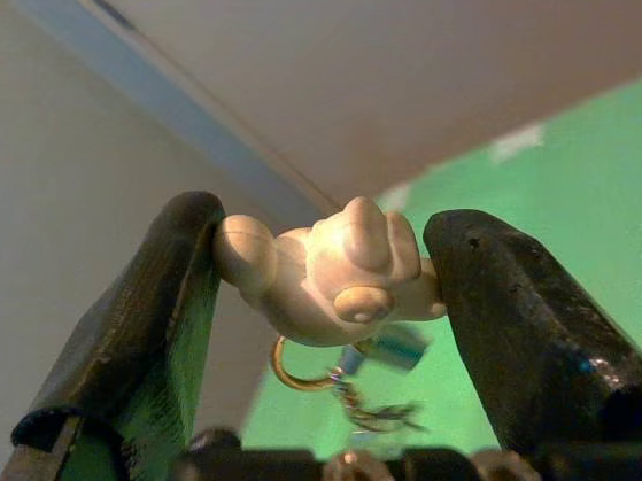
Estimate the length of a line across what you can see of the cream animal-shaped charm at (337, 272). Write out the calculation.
True size ≈ 4.1 cm
Endpoints: (235, 287), (430, 260)
Size in the image = √((430 - 235)² + (287 - 260)²) = 197 px
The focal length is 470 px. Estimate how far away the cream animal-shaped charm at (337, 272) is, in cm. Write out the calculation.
Depth = focal length × true size / size in the image = 470 × 4.1 / 197 = 9.8 cm
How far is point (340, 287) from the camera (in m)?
0.09
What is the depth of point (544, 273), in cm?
6.7
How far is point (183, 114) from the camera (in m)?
0.94
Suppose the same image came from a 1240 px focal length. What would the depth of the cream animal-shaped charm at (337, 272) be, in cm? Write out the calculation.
Depth = focal length × true size / size in the image = 1240 × 4.1 / 197 = 25.8 cm
